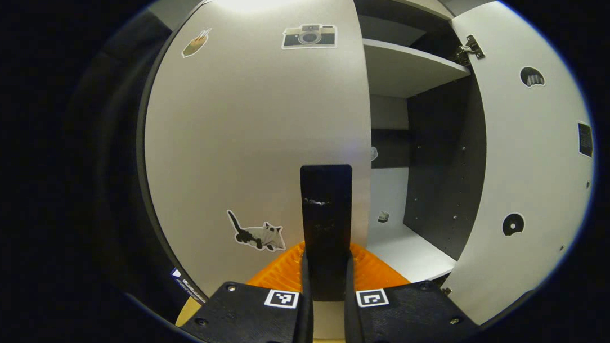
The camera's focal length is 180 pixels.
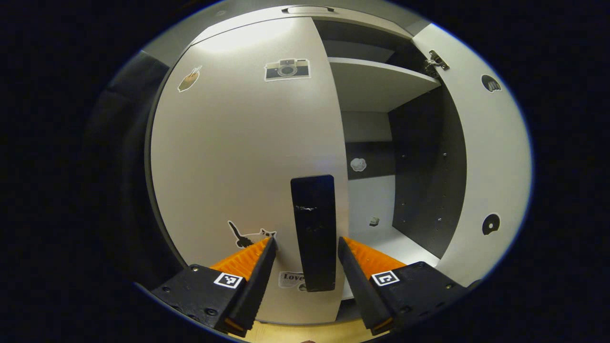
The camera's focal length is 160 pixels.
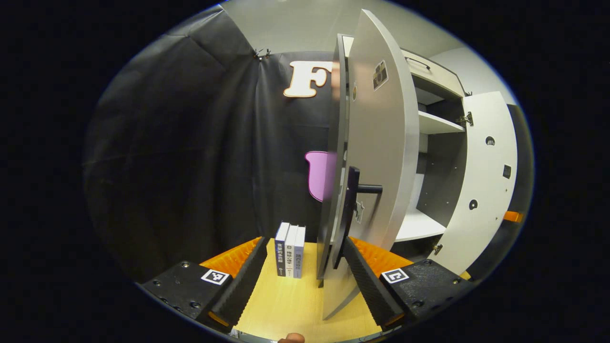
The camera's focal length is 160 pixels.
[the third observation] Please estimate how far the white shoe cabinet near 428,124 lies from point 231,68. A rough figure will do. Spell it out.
eighty centimetres

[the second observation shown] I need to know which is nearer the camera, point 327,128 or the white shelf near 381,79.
point 327,128

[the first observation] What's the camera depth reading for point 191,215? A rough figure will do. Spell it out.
sixteen centimetres

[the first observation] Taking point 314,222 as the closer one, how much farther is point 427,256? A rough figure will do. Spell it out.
seventeen centimetres

